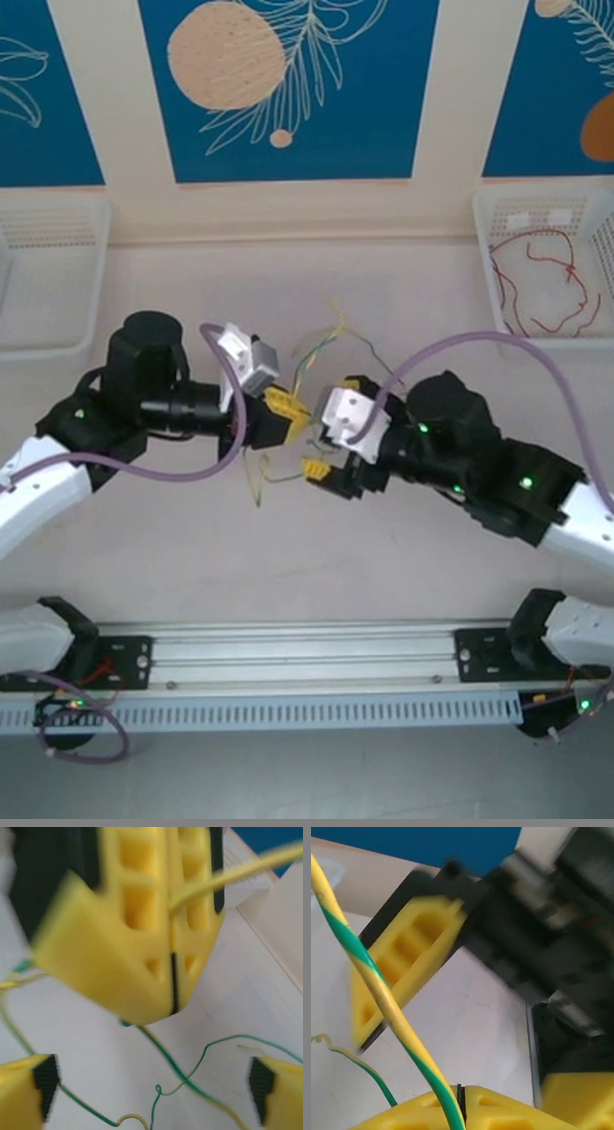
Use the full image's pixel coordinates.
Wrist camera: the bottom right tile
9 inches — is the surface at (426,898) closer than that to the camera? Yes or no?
Yes
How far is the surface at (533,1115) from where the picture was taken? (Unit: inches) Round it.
3
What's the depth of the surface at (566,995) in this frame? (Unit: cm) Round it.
14
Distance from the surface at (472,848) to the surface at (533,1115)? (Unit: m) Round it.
0.63
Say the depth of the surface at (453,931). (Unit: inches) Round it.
4
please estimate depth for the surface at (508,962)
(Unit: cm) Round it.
15
